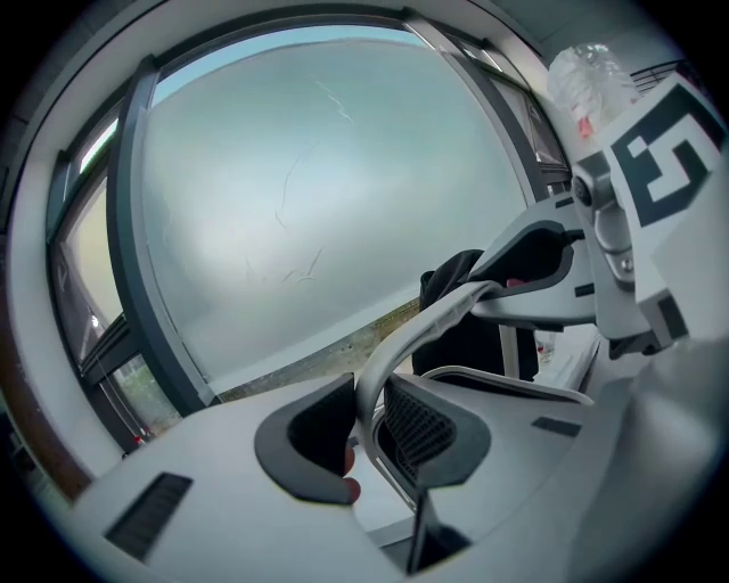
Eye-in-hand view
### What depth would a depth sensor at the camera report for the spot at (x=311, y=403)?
~2.5 in

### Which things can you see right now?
I can see a frosted window with a dark frame, a curved light grey strip, something black, crinkled clear plastic, a black and white square marker and my gripper.

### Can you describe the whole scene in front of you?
I'm looking through a wide, round lens at a large frosted window with a dark frame. My pale gripper, with its black jaw pads, is in the foreground near a curved light grey strip. There is something black behind it and some crinkled clear plastic at the upper right.

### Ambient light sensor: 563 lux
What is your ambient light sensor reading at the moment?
My ambient light sensor reads 563 lux.

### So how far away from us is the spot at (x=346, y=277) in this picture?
~18.9 in

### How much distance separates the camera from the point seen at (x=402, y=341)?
~4.1 in

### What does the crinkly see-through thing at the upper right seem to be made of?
Clear plastic

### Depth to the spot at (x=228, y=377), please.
~16.9 in

